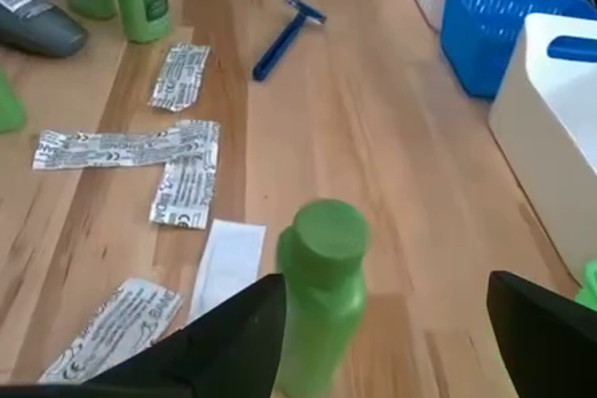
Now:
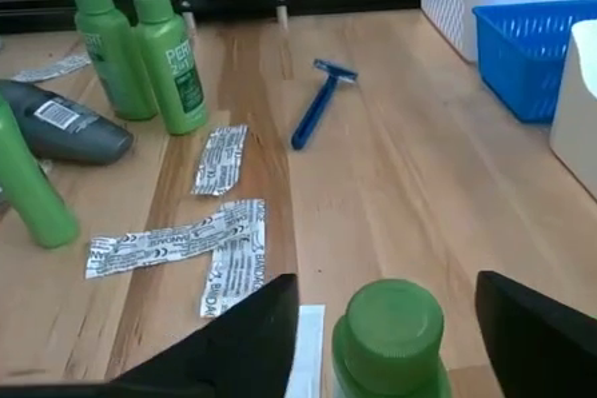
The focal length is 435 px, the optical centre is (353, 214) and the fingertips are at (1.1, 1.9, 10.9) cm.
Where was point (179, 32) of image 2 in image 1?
out of view
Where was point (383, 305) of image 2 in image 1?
[325, 217]
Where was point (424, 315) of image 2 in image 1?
[356, 231]
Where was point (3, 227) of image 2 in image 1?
out of view
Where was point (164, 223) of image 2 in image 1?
[118, 129]
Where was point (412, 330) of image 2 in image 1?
[345, 239]
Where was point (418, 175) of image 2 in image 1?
[367, 125]
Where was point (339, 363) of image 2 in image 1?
[282, 261]
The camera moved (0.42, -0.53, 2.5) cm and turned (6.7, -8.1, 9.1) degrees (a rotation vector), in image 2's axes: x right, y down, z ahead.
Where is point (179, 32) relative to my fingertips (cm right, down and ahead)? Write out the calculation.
Match in image 1: out of view, so can't triangulate
Depth by eye ≈ 29.7 cm
Right of the camera = (x − centre x) × depth ÷ focal length = (179 − 353) × 29.7 ÷ 435 = -11.9 cm
Down from the camera = (y − centre y) × depth ÷ focal length = (32 − 214) × 29.7 ÷ 435 = -12.4 cm
From the fingertips = (right, down, depth) − fingertips = (-11.9, -12.4, 29.7) − (1.1, 1.9, 10.9) = (-13.0, -14.3, 18.8) cm
Between the fingers? no
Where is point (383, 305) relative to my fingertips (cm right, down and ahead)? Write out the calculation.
Match in image 1: (325, 217)
Lens distortion: small
Without the rotation = (325, 217) rotated by (-6.7, 8.1, -9.1) degrees = (391, 268)
Parallax in y = 268 − 305 = -37 px
Pixels from centre = 268 − 214 = 54 px
Depth = (focal length × move down − pixels from centre × move ahead) ÷ parallax = (435 × (-0.53) − 54 × 2.5) ÷ (-37) = (-230.55 − 135) ÷ (-37) = -365.55 ÷ (-37) = 9.9 cm
Right of the camera = (x − centre x) × depth ÷ focal length = (383 − 353) × 9.9 ÷ 435 = 0.7 cm
Down from the camera = (y − centre y) × depth ÷ focal length = (305 − 214) × 9.9 ÷ 435 = 2.1 cm
From the fingertips = (right, down, depth) − fingertips = (0.7, 2.1, 9.9) − (1.1, 1.9, 10.9) = (-0.4, 0.2, -1.0) cm
Between the fingers? yes
